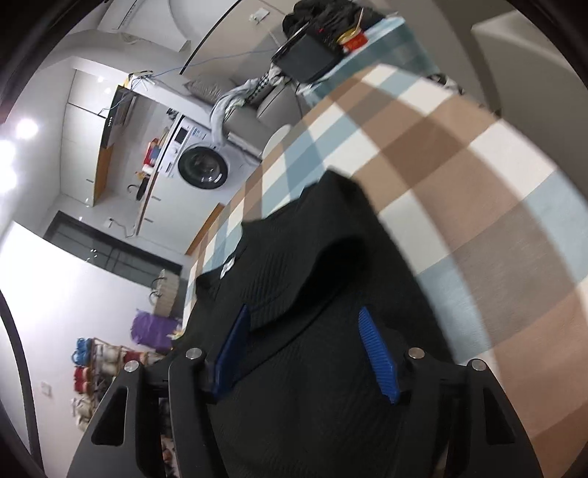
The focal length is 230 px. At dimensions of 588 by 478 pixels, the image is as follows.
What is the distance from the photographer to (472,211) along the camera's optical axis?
12.3cm

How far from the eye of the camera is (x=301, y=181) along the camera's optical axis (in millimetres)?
303

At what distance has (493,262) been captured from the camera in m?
0.103

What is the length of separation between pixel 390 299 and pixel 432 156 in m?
0.127

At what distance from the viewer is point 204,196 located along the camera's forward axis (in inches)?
96.00

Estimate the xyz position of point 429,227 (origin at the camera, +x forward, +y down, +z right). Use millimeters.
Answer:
(146, -19, 91)

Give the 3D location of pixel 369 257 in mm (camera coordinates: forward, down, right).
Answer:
(178, 3, 53)

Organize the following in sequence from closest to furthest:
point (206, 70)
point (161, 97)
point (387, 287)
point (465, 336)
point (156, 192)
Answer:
point (465, 336), point (387, 287), point (161, 97), point (206, 70), point (156, 192)

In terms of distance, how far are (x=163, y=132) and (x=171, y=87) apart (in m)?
0.574

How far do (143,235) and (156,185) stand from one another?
3.326ft

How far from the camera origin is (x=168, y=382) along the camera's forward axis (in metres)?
0.060

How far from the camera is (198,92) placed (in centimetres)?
155.4

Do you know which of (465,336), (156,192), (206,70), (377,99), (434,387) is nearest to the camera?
(434,387)

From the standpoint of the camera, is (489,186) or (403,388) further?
(489,186)

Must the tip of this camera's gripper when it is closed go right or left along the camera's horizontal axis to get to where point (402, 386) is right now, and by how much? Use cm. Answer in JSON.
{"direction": "right", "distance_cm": 3.2}

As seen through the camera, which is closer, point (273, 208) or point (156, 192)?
point (273, 208)

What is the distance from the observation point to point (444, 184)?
0.146m

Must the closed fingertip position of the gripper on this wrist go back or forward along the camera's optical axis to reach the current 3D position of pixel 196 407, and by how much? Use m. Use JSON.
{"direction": "back", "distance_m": 0.080}

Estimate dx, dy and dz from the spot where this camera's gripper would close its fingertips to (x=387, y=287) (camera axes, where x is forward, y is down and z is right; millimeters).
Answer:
(27, -12, 60)

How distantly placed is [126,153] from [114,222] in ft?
3.544

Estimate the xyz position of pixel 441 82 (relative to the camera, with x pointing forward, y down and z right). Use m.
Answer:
(0.172, -0.203, 0.163)

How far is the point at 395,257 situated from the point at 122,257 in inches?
140.42

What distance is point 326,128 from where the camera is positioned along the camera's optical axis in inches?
12.28

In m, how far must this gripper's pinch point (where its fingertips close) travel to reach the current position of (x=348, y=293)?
0.059

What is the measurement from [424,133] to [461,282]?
0.484 feet

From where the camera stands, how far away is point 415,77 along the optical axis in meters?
0.205

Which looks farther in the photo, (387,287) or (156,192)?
(156,192)
